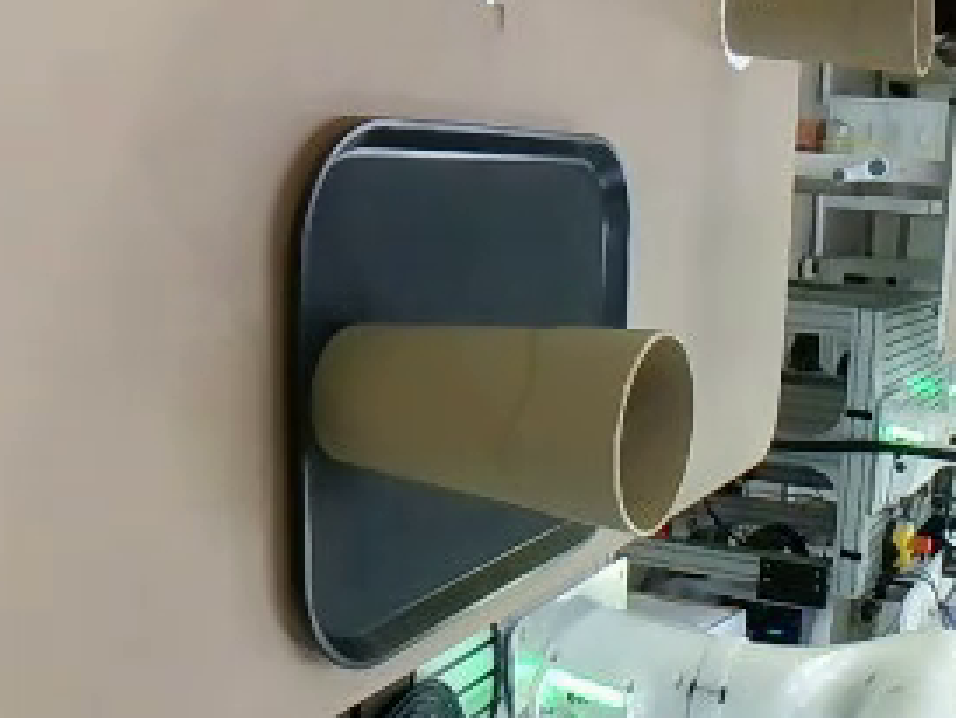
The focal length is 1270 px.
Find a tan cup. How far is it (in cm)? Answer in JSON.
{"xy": [565, 422], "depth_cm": 49.8}
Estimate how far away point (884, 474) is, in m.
2.52
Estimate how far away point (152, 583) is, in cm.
47.8
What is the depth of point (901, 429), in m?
2.61
